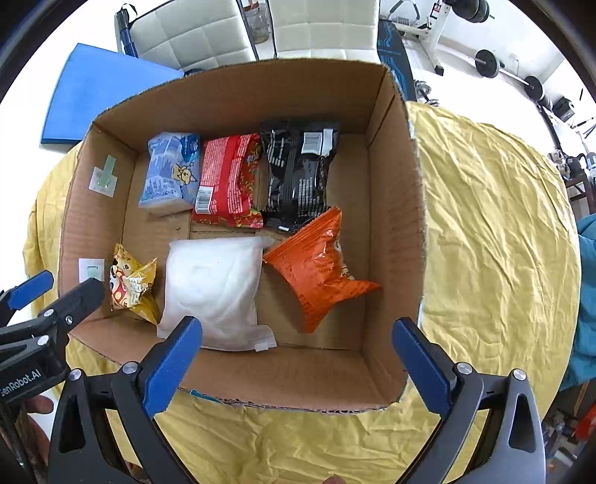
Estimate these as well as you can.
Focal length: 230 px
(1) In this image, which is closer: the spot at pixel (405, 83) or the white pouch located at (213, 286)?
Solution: the white pouch located at (213, 286)
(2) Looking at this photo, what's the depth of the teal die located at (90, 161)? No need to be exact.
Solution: I can't answer that: there isn't a teal die in the photo.
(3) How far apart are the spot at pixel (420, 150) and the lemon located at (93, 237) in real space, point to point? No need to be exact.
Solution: I can't see the lemon here.
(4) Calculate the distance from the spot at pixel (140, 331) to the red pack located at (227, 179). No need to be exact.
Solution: 0.19 m
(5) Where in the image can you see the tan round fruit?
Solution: I'd need a view that shows the tan round fruit, and this one doesn't.
